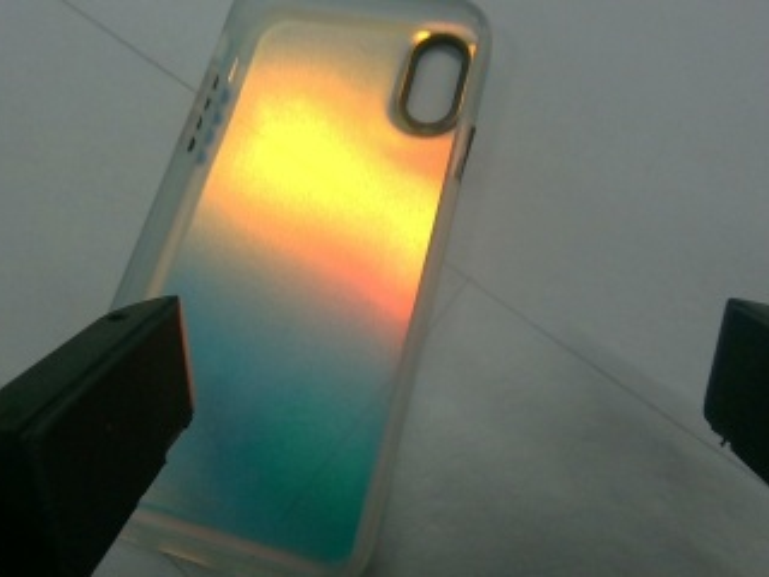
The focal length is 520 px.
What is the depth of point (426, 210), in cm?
13.4
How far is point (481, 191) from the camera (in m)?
0.14
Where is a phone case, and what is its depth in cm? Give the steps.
Pixel: (291, 241)
Endpoints: (139, 239), (430, 306)
Size in pixels = √((430 - 139)² + (306 - 239)²) = 299 px
Actual size ≈ 8.0 cm
Depth = focal length · actual size / size in pixels = 520 · 8.0 / 299 = 13.9 cm
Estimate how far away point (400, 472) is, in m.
0.12
